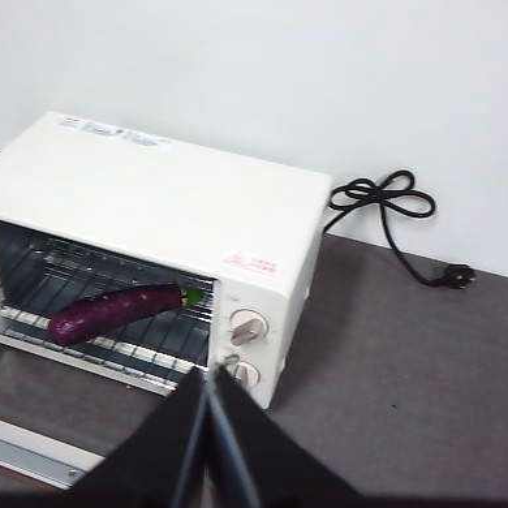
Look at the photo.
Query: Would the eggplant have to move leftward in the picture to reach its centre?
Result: no
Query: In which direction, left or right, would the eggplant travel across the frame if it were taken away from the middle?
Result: left
